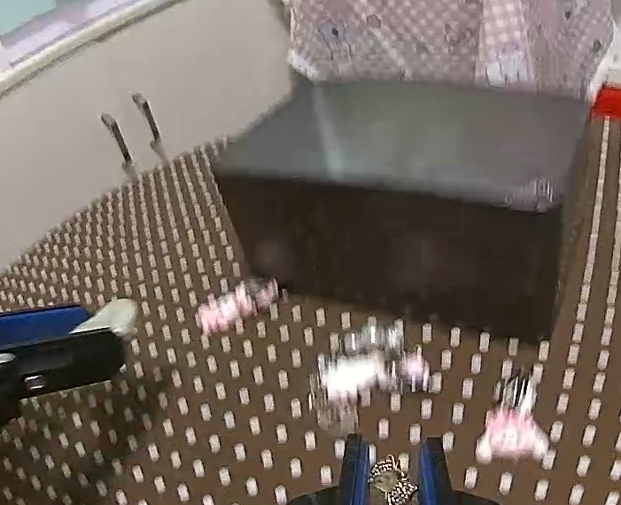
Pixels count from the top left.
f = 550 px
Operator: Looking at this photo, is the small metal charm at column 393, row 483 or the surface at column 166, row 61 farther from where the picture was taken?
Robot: The surface at column 166, row 61.
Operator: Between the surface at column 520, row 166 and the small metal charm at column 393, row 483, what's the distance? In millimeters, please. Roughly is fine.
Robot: Approx. 115 millimeters.
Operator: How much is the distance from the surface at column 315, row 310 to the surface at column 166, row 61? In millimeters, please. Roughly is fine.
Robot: Approx. 786 millimeters.
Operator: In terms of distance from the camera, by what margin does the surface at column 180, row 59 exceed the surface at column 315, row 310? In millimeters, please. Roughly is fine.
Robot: Approx. 670 millimeters.
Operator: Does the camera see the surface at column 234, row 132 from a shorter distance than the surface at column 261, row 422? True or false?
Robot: False.
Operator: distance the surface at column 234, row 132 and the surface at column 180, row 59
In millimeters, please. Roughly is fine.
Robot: Approx. 197 millimeters.
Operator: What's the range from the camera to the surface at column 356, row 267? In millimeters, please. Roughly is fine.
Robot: Approx. 217 millimeters.
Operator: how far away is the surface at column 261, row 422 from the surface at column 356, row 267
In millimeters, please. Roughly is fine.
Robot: Approx. 71 millimeters.
